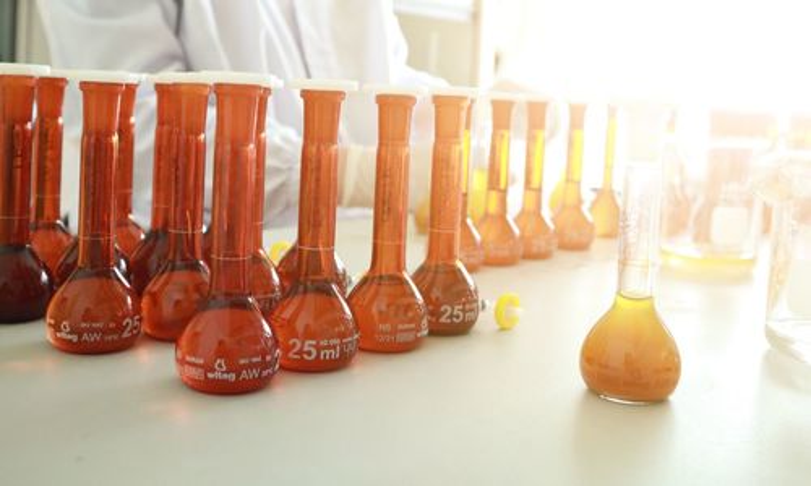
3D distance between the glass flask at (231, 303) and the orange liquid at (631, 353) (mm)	148
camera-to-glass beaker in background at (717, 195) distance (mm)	863
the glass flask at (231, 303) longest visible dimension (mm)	116
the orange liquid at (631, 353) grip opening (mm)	35
